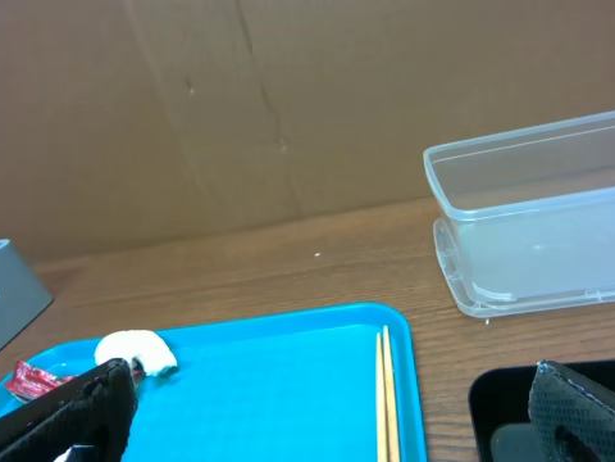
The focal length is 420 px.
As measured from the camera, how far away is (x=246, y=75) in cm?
56.8

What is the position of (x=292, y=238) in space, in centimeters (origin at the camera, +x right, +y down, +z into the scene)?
(-2.0, 1.0, 61.3)

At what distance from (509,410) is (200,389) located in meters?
0.25

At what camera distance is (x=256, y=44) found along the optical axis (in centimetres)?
54.7

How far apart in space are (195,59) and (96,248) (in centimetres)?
39.0

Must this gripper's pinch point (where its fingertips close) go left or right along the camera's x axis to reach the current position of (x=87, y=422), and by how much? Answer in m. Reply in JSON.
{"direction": "left", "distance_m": 0.047}

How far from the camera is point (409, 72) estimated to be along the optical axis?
1.758 ft

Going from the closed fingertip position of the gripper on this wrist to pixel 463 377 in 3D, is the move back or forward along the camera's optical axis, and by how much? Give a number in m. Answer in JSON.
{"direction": "forward", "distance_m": 0.217}

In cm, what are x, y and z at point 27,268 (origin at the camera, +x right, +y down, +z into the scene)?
(-38.6, 5.2, 59.2)

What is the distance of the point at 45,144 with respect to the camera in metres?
0.67

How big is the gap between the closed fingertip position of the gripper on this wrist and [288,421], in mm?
249

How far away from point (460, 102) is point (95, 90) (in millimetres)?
514

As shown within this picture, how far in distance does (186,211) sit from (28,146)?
26.3cm

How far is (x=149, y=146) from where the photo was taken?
641mm

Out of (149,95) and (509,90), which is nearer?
(509,90)

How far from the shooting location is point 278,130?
598 millimetres

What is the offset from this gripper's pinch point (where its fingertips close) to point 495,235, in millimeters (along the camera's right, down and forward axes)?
(144, -31, 227)

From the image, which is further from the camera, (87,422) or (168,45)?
(168,45)

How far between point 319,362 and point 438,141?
363 mm

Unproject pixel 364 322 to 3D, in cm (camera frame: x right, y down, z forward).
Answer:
(5.4, 8.7, 39.1)

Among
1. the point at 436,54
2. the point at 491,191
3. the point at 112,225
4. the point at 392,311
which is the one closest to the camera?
the point at 392,311

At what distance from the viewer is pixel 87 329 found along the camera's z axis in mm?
526

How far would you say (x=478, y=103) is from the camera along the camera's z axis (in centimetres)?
54.2

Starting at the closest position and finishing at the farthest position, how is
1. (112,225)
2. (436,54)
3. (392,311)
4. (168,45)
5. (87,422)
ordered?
1. (87,422)
2. (392,311)
3. (436,54)
4. (168,45)
5. (112,225)

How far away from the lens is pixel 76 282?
26.10 inches

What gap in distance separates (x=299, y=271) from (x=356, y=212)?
0.17m

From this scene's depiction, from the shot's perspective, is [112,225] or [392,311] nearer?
[392,311]
